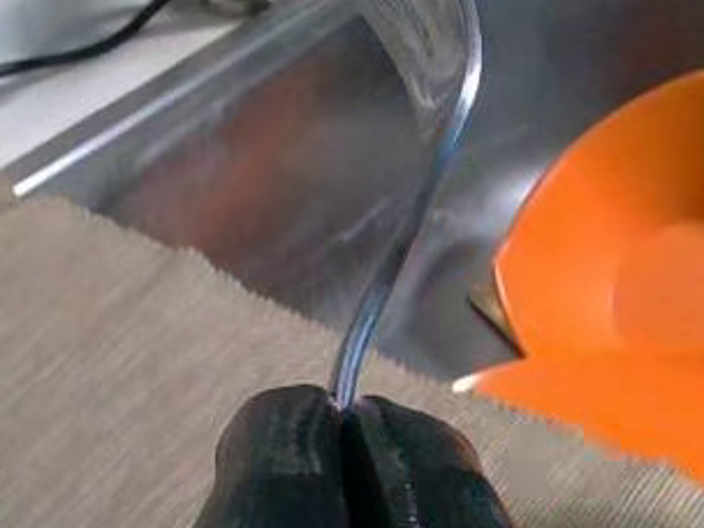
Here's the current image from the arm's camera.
Taking the spot at pixel <422, 82> as the reference, the spot at pixel <98, 272> is farther away by 6.7 inches.
Seen from the camera, the spot at pixel <418, 501> lies at a depth of 2.9 inches.
The distance of the spot at pixel <89, 434> from the spot at pixel <443, 306> is about 13.0 inches.
From where the picture was taken, the spot at pixel <89, 434> is about 9.5 inches away.
